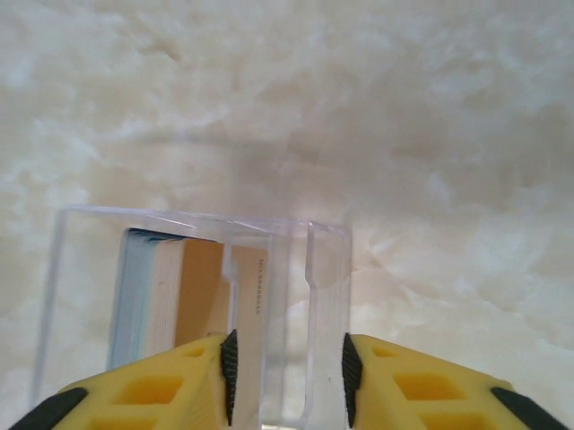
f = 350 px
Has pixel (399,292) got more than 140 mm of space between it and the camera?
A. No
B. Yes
B
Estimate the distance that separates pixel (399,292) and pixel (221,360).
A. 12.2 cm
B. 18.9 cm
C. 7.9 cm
A
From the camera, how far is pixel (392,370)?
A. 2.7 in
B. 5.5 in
A
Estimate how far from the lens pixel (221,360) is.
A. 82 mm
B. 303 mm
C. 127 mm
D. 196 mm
A
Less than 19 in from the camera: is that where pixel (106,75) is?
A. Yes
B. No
A
